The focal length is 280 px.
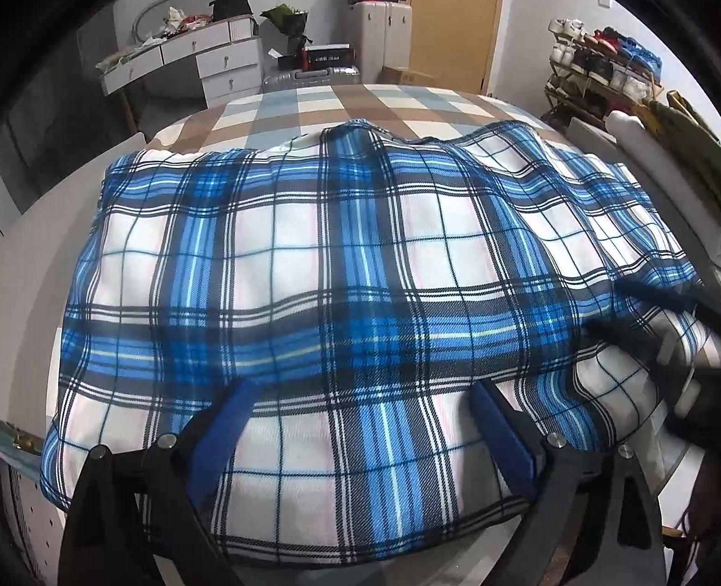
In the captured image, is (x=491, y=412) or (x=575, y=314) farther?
(x=575, y=314)

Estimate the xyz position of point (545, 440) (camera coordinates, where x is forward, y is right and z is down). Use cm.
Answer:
(6.2, 5.5, 4.3)

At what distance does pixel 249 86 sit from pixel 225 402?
1.628 m

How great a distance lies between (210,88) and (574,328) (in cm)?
171.4

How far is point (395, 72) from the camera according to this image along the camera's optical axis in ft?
3.425

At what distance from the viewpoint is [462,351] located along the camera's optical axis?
11.3cm

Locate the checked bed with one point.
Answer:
(342,103)

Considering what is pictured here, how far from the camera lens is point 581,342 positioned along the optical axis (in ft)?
0.376

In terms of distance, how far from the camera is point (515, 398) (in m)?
0.112

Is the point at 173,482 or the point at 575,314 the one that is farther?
the point at 575,314

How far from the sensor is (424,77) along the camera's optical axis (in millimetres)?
1004

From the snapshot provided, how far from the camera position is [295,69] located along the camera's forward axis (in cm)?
100.9

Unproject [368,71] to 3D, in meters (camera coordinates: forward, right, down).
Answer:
(1.172, 0.036, -1.189)

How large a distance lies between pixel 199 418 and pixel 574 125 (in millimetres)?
634

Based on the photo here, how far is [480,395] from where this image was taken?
0.336 ft

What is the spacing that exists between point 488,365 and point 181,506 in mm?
124

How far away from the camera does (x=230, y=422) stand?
0.290 ft
